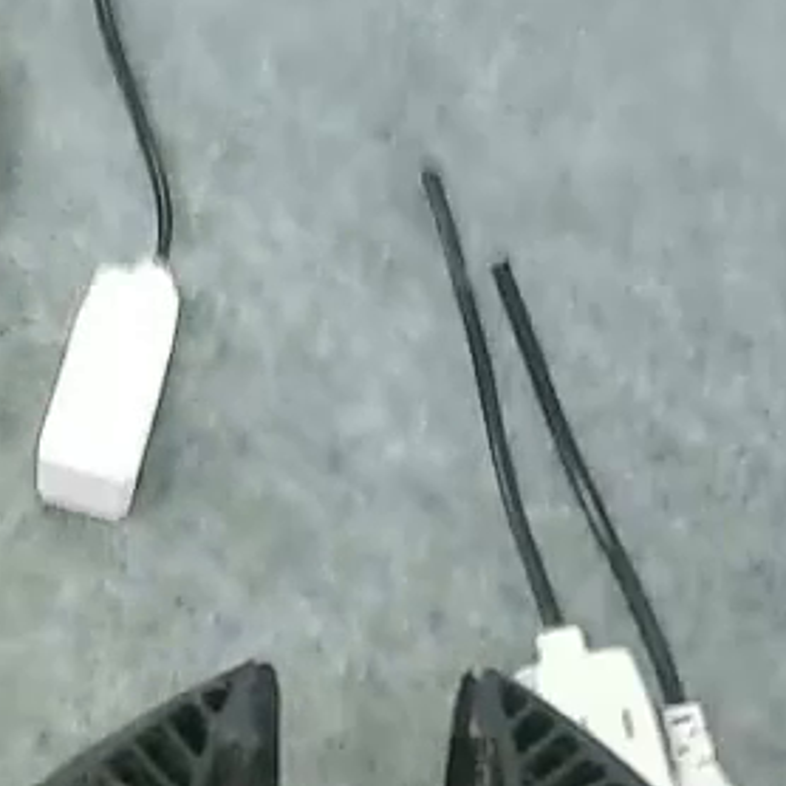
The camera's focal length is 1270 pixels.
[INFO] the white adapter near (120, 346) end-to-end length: 5.8cm
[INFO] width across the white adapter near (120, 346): 2.2cm
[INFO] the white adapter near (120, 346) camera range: 27.9cm
